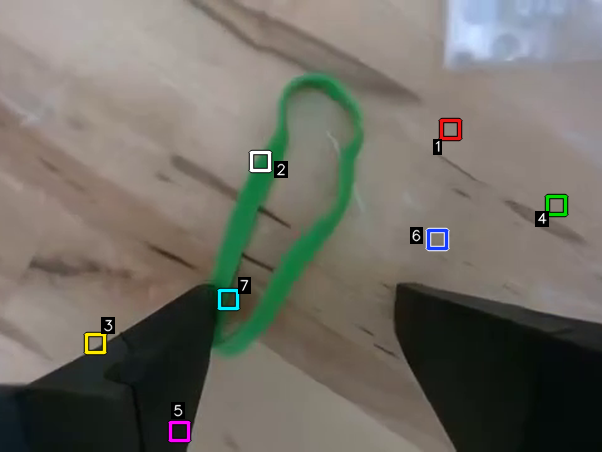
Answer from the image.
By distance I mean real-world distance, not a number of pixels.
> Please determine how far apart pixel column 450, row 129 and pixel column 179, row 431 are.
3.4 in.
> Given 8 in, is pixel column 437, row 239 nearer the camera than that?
Yes.
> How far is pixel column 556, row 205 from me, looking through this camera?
3.8 in.
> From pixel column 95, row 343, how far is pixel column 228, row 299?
1.5 in.
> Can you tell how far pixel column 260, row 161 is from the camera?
3.7 in.
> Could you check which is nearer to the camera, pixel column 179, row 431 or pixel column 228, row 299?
Pixel column 179, row 431.
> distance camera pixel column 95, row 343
4.0 in.
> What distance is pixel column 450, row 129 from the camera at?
3.7 in.
